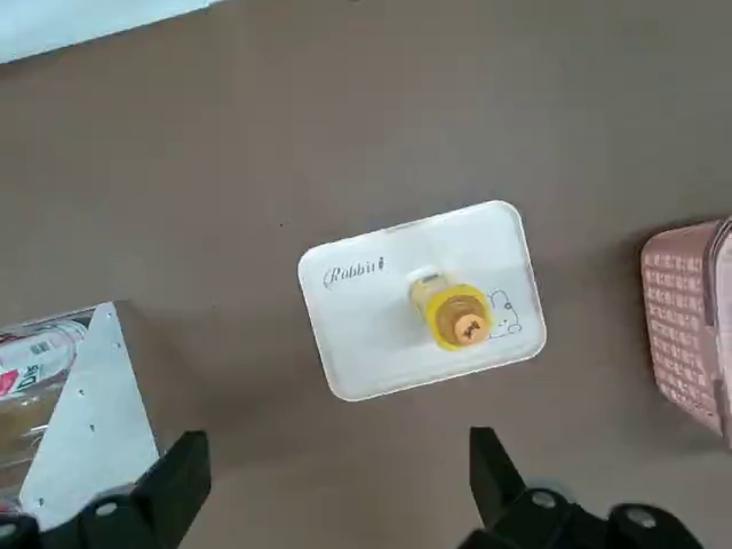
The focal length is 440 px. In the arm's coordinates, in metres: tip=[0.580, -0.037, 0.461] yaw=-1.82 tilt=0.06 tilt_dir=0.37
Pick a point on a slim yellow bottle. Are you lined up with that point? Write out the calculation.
Slim yellow bottle: at (455, 311)
Spot straight below the gripper: (373, 293)
Gap right in the picture ≈ 0.081 m
Gap up in the picture ≈ 0.003 m
Picture right, in the arm's axes = (cos(yaw), sin(yaw)) = (cos(-1.82), sin(-1.82)) = (-0.247, -0.969)
Picture up, in the arm's axes = (-sin(yaw), cos(yaw)) = (0.969, -0.247)
Move = gap right × picture right + gap up × picture up = 0.081 × (-0.247, -0.969) + 0.003 × (0.969, -0.247) = (-0.017, -0.079) m
Goal = tip + move = (0.580, -0.037) + (-0.017, -0.079) = (0.563, -0.116) m
Length of the move = √((-0.017)² + (-0.079)²) = 0.081 m
Lined up (within 0.02 m)? 0.081 ≥ 0.02, so no
